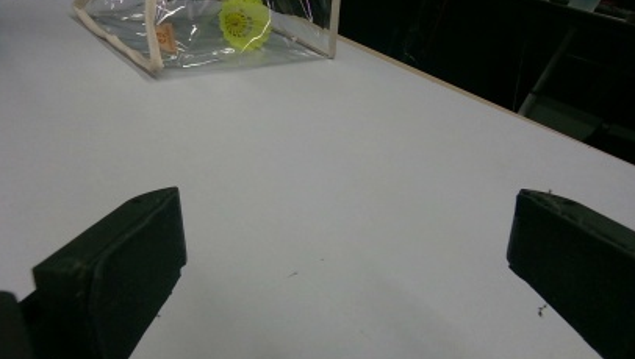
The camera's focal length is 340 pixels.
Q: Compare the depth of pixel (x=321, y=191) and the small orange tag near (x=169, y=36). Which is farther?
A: The small orange tag near (x=169, y=36)
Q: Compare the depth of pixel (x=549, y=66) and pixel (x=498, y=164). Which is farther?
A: Pixel (x=549, y=66)
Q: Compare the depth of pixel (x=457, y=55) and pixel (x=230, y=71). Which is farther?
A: Pixel (x=457, y=55)
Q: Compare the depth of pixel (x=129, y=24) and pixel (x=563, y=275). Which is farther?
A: Pixel (x=129, y=24)
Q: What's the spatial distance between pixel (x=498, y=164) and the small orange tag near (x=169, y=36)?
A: 33.9 cm
